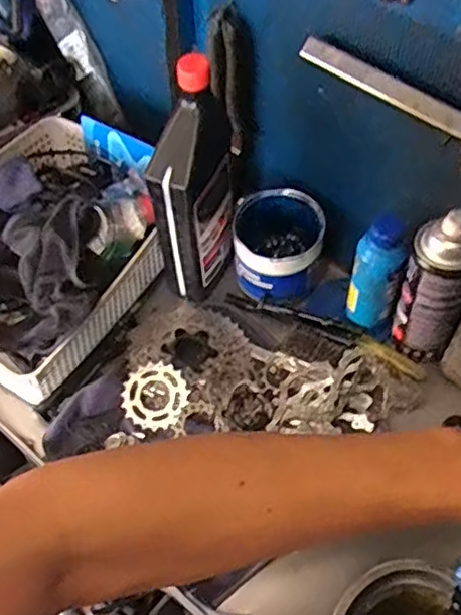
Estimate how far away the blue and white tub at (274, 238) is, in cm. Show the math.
Opposite edges: (279, 188), (279, 303)
Actual span ≈ 13.5 cm
Apparent span = 303 − 188 = 115 px
Focal length ≈ 630 px
Depth = focal length × actual span ÷ apparent span = 630 × 13.5 ÷ 115 = 74.0 cm
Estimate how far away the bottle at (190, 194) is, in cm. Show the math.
Opposite edges: (186, 55), (195, 303)
Actual span ≈ 26.2 cm
Apparent span = √((195 − 186)² + (303 − 55)²) = 248 px
Depth = focal length × actual span ÷ apparent span = 630 × 26.2 ÷ 248 = 66.6 cm
